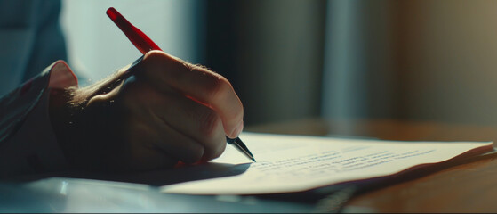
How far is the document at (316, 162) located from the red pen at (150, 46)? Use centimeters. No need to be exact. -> ~14 centimetres
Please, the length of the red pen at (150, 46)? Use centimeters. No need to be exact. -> 14 centimetres end to end.
